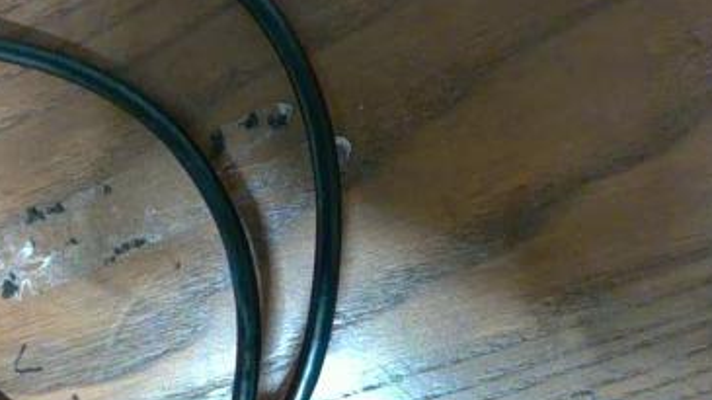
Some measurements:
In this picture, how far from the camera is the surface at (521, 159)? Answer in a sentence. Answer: The range from the camera to the surface at (521, 159) is 11 cm.
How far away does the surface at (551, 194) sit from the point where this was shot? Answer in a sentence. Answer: Along the camera's viewing axis, the surface at (551, 194) is 11 cm out.
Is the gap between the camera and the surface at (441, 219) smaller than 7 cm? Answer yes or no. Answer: no
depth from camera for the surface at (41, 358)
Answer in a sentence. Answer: The camera is separated from the surface at (41, 358) by 13 cm.
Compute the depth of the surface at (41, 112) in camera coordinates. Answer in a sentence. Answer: From the viewpoint of this photo, the surface at (41, 112) is 12 cm away.
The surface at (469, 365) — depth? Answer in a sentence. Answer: The distance from the camera to the surface at (469, 365) is 12 cm.
